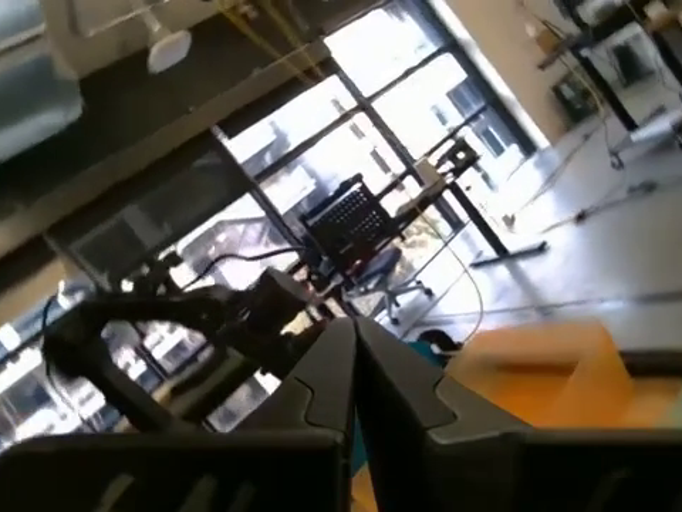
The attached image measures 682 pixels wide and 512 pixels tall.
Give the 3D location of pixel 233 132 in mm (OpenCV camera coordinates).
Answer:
(-877, -1003, 3718)

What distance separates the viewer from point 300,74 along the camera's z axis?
3941 mm

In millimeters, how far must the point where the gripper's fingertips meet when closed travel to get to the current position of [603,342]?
401

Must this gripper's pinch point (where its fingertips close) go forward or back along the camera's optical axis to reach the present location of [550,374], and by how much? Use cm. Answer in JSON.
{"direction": "forward", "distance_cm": 42.9}

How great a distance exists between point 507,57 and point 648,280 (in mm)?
2976

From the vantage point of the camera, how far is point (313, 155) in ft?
12.790

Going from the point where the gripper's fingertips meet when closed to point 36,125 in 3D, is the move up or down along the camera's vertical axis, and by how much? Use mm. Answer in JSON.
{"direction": "up", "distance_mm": 803}

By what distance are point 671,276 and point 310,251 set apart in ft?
6.162

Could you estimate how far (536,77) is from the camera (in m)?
4.512

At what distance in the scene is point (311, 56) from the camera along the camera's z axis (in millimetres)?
3986

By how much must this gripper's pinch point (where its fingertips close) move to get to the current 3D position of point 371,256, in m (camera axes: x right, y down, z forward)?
(0.177, -0.015, 2.705)

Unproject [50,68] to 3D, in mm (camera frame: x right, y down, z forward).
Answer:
(-1629, -1049, 2475)

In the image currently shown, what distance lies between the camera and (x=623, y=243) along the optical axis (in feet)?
8.695

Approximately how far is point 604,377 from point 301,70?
394.6 centimetres

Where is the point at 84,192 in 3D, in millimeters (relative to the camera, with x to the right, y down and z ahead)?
(-1823, -450, 3163)

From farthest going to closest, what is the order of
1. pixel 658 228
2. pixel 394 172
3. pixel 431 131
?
1. pixel 431 131
2. pixel 394 172
3. pixel 658 228

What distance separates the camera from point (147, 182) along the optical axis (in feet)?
11.304

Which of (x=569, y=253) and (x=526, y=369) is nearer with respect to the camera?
(x=526, y=369)

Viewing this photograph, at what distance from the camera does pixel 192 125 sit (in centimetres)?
350.8

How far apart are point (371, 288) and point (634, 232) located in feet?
5.886

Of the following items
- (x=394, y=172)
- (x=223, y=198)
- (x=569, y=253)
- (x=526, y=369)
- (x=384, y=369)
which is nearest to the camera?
(x=384, y=369)

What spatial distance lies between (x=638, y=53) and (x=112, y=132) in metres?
4.246

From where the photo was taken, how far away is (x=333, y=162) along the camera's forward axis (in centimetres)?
396.6

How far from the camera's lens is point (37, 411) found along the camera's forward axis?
306.8cm

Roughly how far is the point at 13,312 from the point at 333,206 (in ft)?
7.533

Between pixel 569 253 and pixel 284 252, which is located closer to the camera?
pixel 569 253

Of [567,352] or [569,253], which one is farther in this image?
[569,253]
